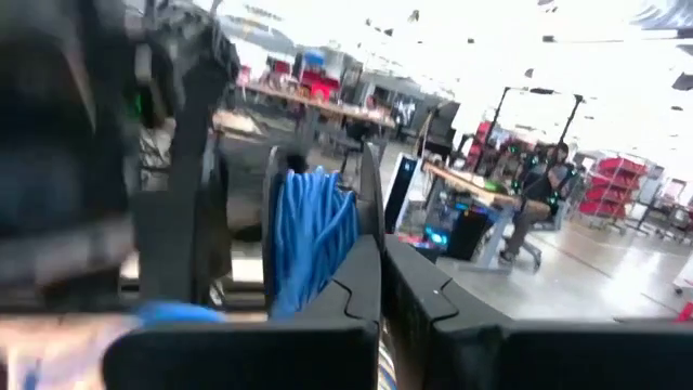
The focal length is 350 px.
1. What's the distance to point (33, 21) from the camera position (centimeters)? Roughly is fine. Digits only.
12
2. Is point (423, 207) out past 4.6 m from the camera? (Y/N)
N
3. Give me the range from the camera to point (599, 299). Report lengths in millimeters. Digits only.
3156
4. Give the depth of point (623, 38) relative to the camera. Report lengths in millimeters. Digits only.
3024
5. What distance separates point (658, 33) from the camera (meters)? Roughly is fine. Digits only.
2.73
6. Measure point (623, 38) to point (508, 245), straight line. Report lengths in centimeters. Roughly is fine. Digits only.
209
